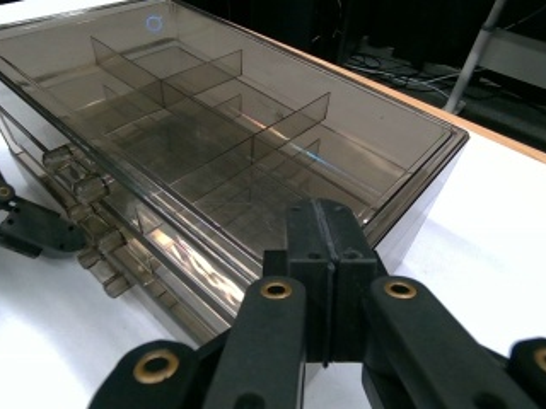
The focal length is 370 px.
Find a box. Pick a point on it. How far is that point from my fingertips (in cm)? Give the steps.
Where the fingertips would meet: at (312, 226), depth: about 11.2 cm
Box: at (244, 123), depth: about 26.5 cm
Forward = object depth - fingertip depth = 26.5 - 11.2 = 15.3 cm
Right of the fingertips: about -3.6 cm
Down from the fingertips: about -6.4 cm
Total distance = sqrt(forward^2 + right^2 + down^2) = sqrt(15.3^2 + (-3.6)^2 + (-6.4)^2) = 17.0 cm
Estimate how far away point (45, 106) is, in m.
0.157
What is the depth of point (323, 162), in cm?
23.8
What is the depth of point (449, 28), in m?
1.784
